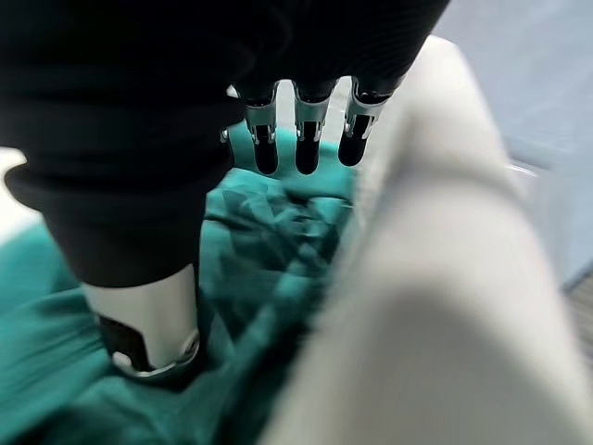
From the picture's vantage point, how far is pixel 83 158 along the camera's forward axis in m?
0.04

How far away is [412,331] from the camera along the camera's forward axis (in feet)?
0.27

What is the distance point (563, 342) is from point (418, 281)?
5.2 centimetres

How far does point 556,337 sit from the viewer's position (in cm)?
8.9

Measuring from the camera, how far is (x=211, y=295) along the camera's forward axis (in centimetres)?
11.4

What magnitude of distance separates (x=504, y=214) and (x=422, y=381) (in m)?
0.08

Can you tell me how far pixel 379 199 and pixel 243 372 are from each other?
4.63 inches

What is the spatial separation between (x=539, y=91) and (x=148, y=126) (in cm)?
50.5

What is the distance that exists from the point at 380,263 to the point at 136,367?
0.259 ft

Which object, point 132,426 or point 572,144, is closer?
point 132,426

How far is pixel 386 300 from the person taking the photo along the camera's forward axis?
8.7 cm

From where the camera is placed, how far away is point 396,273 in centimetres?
9.3

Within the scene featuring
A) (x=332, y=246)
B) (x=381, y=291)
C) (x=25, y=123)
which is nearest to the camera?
(x=25, y=123)

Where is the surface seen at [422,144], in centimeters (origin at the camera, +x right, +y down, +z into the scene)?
(9.2, -6.0, 19.3)

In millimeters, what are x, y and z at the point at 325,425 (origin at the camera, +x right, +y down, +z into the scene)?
(11, 47, 73)

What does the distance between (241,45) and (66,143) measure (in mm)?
29

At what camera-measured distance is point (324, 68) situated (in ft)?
0.21

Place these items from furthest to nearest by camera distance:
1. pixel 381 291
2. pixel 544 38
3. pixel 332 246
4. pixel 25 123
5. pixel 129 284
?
pixel 544 38 > pixel 332 246 > pixel 381 291 > pixel 129 284 > pixel 25 123

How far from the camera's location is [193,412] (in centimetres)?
8.9

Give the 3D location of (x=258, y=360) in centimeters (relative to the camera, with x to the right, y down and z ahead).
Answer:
(-0.8, 4.3, 10.1)

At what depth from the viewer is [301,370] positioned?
96mm

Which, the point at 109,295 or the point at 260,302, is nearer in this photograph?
the point at 109,295

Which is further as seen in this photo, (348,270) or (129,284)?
(348,270)
